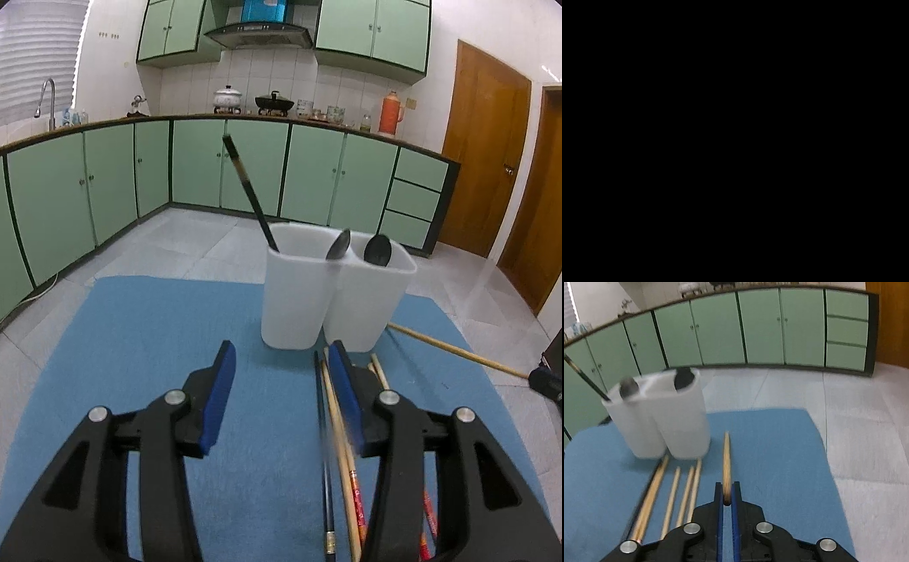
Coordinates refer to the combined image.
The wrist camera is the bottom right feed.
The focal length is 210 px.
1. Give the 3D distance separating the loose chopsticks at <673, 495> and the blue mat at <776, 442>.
18 cm
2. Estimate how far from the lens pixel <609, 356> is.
141 cm
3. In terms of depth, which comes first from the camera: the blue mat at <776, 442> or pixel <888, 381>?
the blue mat at <776, 442>
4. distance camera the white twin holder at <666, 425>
27 cm
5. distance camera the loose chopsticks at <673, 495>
26 cm
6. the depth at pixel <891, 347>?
172 cm
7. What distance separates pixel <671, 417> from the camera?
26 cm
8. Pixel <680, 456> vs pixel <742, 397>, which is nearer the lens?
pixel <680, 456>
